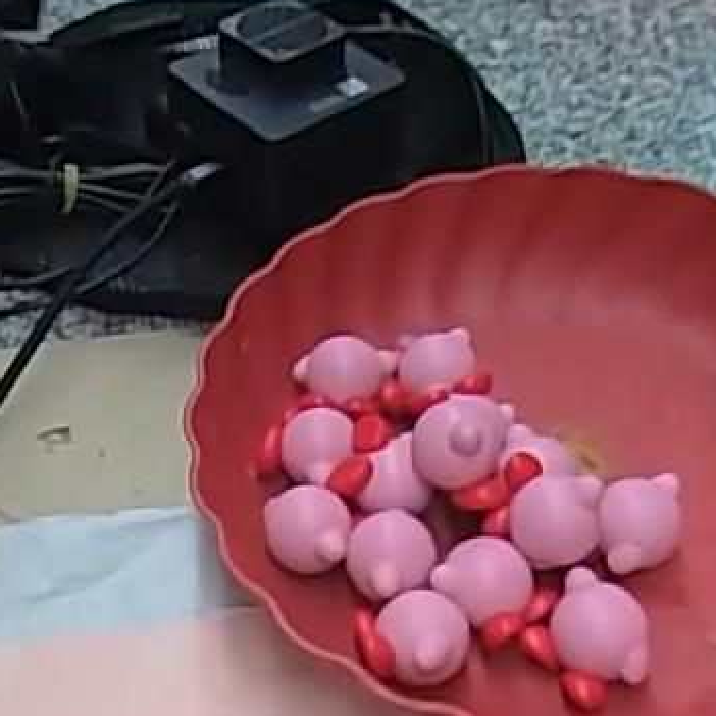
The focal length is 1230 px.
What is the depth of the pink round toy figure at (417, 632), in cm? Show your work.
Edge pixels: (422, 589), (422, 686)
Actual span ≈ 3.0 cm
Span in pixels = 686 - 589 = 97 px
Distance from the camera = focal length * actual span / span in pixels = 1230 * 3.0 / 97 = 38.0 cm
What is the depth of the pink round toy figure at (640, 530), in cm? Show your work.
Edge pixels: (633, 477), (633, 573)
Actual span ≈ 3.2 cm
Span in pixels = 573 - 477 = 96 px
Distance from the camera = focal length * actual span / span in pixels = 1230 * 3.2 / 96 = 41.0 cm
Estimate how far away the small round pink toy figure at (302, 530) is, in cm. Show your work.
Edge pixels: (308, 485), (308, 575)
Actual span ≈ 3.0 cm
Span in pixels = 575 - 485 = 90 px
Distance from the camera = focal length * actual span / span in pixels = 1230 * 3.0 / 90 = 41.0 cm
